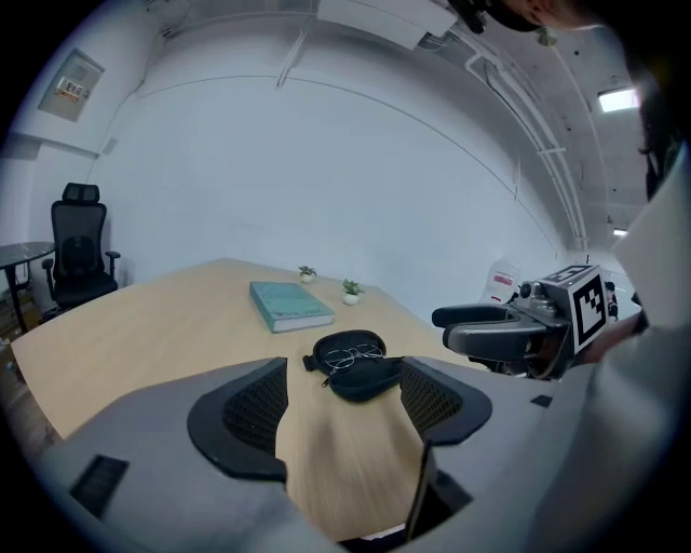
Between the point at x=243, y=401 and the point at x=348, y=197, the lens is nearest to the point at x=243, y=401.
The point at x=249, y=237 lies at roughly 35.9 inches from the camera.
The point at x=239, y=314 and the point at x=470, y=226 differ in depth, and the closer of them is the point at x=239, y=314.
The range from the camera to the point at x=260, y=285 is 18.9 inches.
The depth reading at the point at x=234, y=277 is 23.5 inches.
